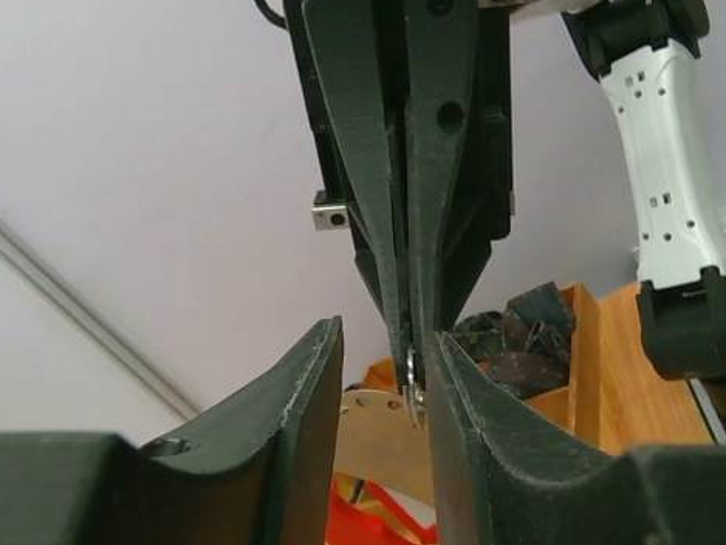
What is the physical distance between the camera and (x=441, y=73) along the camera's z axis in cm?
17.7

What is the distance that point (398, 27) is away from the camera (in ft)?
0.592

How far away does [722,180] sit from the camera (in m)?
0.701

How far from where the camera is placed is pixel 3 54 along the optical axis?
762 millimetres

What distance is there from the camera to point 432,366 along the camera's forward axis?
0.116m

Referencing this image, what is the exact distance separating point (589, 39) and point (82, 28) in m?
0.588

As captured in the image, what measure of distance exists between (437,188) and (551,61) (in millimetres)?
556

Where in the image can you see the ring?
[412, 387]

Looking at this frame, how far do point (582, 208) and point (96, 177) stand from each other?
25.48 inches

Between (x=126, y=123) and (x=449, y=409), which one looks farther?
(x=126, y=123)

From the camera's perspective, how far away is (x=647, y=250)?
45.3 cm

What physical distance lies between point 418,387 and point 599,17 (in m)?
0.413

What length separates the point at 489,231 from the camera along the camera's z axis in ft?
0.732

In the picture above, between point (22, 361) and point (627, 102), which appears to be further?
point (22, 361)

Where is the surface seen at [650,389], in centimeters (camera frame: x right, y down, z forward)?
(28.4, 11.5, 58.6)

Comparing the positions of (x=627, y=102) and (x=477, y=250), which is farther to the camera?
(x=627, y=102)

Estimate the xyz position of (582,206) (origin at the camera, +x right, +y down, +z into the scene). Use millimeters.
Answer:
(273, -82, 740)

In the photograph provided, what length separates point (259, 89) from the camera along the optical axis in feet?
2.415
